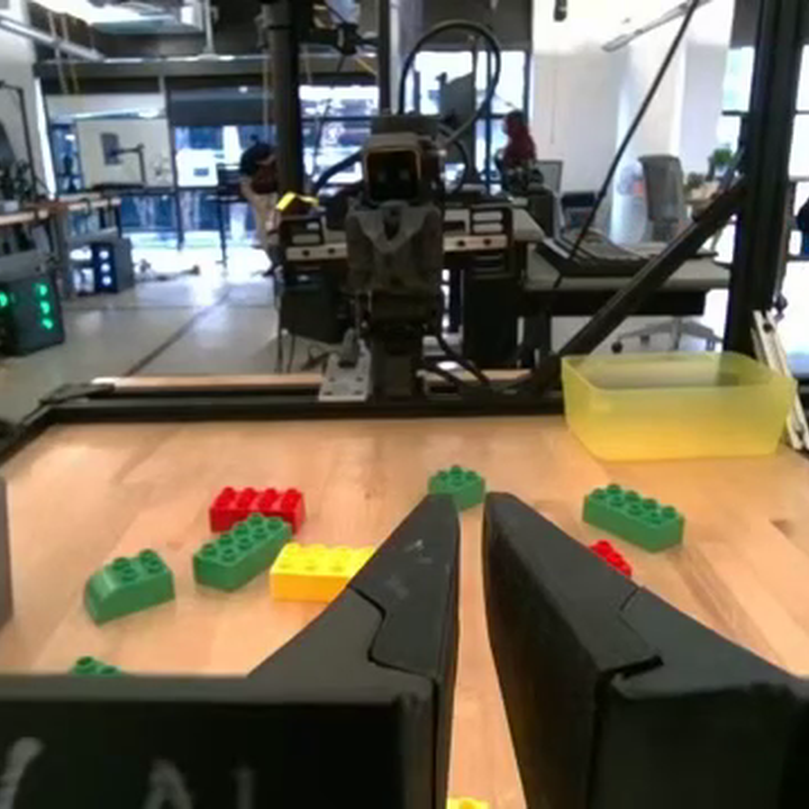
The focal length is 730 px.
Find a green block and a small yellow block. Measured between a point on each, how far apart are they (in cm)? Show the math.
Green block: at (628, 515), depth ≈ 50.2 cm
Small yellow block: at (313, 569), depth ≈ 43.9 cm
Offset across the image ≈ 21.1 cm
Depth offset = 50.2 - 43.9 = 6.3 cm
Total distance = sqrt(offset across the image^2 + depth offset^2) = sqrt(21.1^2 + 6.3^2) = 22.0 cm
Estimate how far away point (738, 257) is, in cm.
73.5
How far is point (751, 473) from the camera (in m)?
0.61
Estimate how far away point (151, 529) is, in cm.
53.1
